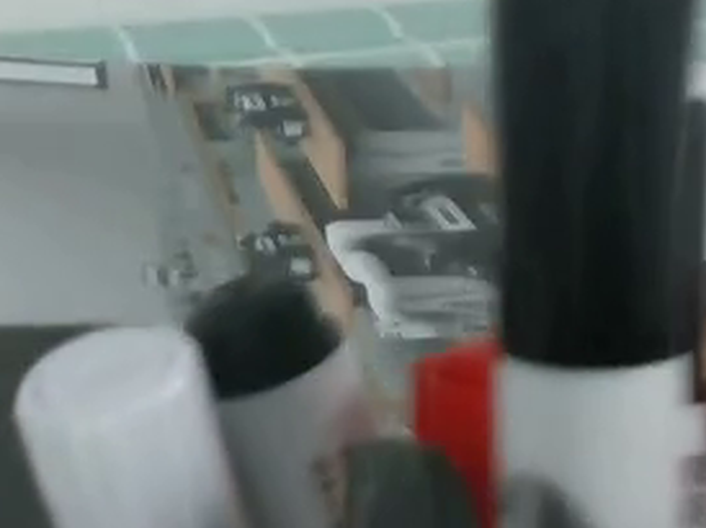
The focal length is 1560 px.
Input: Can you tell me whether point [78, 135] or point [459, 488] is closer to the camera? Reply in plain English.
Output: Point [459, 488] is in front.
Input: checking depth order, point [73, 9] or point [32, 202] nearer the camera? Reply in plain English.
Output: Point [32, 202] is nearer.
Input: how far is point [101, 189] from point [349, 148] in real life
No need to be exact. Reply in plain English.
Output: Roughly 3 inches in a straight line.
